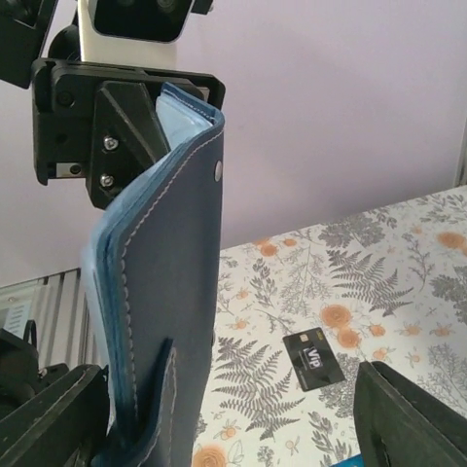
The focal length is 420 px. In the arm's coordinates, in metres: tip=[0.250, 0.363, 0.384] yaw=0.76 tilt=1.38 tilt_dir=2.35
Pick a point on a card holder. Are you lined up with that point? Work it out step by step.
Card holder: pixel (152, 252)
Where the gripper would land if lowered vertically: below the picture
Error right in the picture ≈ -0.012 m
Error up in the picture ≈ 0.009 m
Picture right, in the arm's axes = (cos(yaw), sin(yaw)) = (cos(0.76), sin(0.76)) = (0.725, 0.689)
Picture up, in the arm's axes = (-sin(yaw), cos(yaw)) = (-0.689, 0.725)
Move = error right × picture right + error up × picture up = -0.012 × (0.725, 0.689) + 0.009 × (-0.689, 0.725) = (-0.015, -0.002) m
New position = tip + move = (0.250, 0.363) + (-0.015, -0.002) = (0.235, 0.361) m
Length of the move = √((-0.015)² + (-0.002)²) = 0.015 m
Lined up (within 0.02 m)? 0.015 < 0.02, so yes
